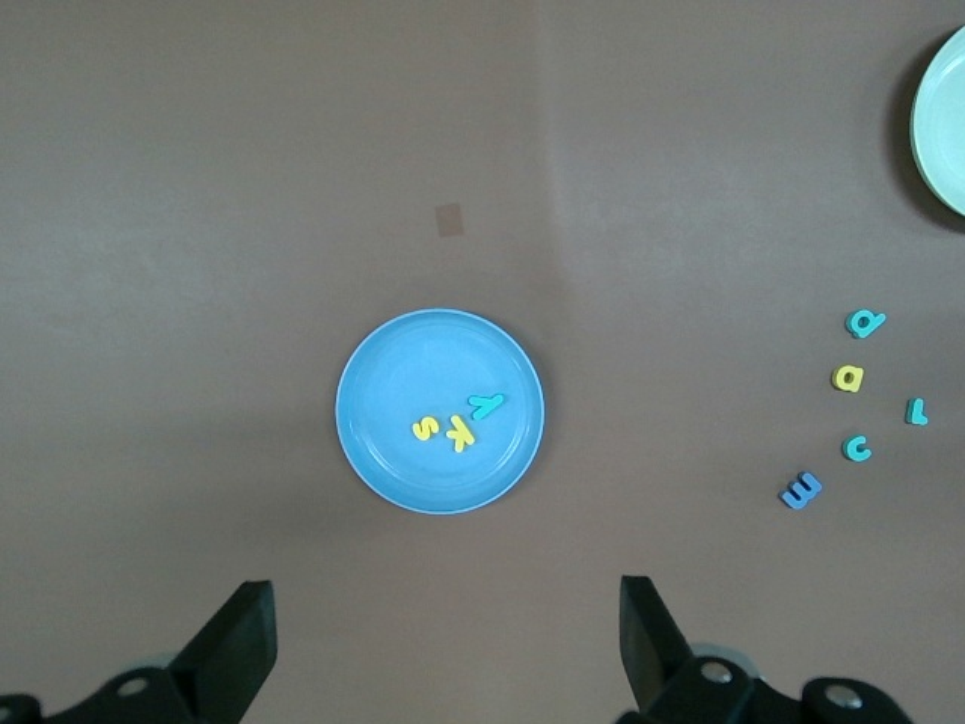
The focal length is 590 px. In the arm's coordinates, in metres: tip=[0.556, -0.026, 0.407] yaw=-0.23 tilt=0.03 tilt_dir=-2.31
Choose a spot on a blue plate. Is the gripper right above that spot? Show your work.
Blue plate: pixel (441, 415)
Going straight down, the gripper lands at: (482, 385)
Offset right in the picture ~ -0.042 m
Offset up in the picture ~ -0.028 m
Picture right, in the arm's axes = (cos(yaw), sin(yaw)) = (cos(-0.23), sin(-0.23)) = (0.974, -0.228)
Picture up, in the arm's axes = (-sin(yaw), cos(yaw)) = (0.228, 0.974)
Move = offset right * picture right + offset up * picture up = -0.042 * (0.974, -0.228) + (-0.028) * (0.228, 0.974) = (-0.047, -0.018) m
Goal = tip + move = (0.556, -0.026) + (-0.047, -0.018) = (0.509, -0.044) m
Distance to move = sqrt((-0.047)**2 + (-0.018)**2) = 0.050 m
Lined up (within 0.02 m)? 0.050 >= 0.02, so no
